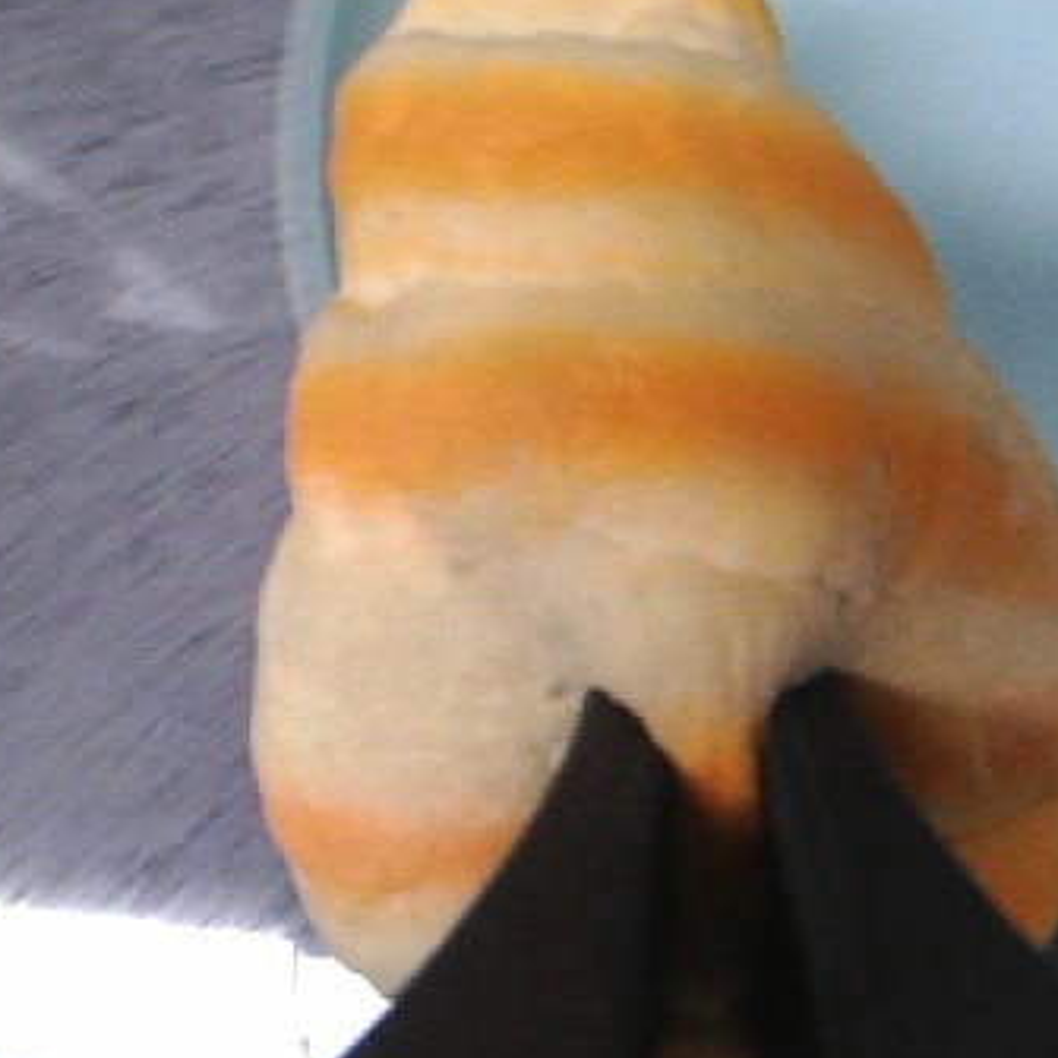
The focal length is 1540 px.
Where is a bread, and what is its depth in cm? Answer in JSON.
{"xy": [655, 431], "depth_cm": 11.2}
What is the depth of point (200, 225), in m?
0.239
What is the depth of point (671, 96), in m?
0.132
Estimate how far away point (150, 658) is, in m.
0.226
